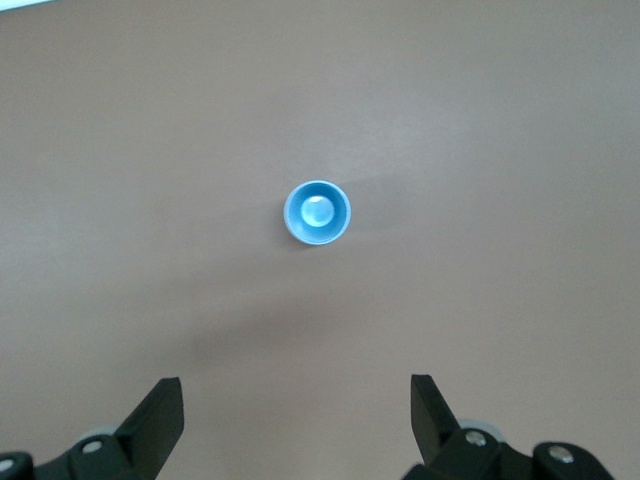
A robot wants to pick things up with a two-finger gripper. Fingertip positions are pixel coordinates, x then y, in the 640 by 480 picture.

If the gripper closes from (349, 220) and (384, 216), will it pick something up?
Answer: No

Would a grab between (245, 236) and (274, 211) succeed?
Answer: No

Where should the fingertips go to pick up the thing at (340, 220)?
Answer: [[305, 176], [354, 217]]

